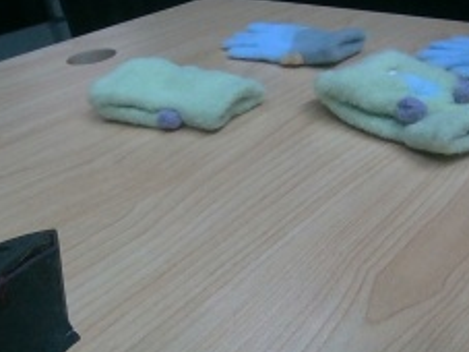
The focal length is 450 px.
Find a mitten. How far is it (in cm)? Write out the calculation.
Pixel: (158, 94)
Endpoints: (95, 82), (250, 108)
Size in pixels = sqrt((250 - 95)**2 + (108 - 82)**2) = 157 px
True size ~ 10.9 cm
Depth = focal length * true size / size in pixels = 450 * 10.9 / 157 = 31.2 cm
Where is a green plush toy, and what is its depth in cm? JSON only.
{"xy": [393, 94], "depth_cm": 25.8}
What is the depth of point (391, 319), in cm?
16.1
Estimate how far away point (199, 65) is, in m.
0.398
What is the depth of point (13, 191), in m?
0.255
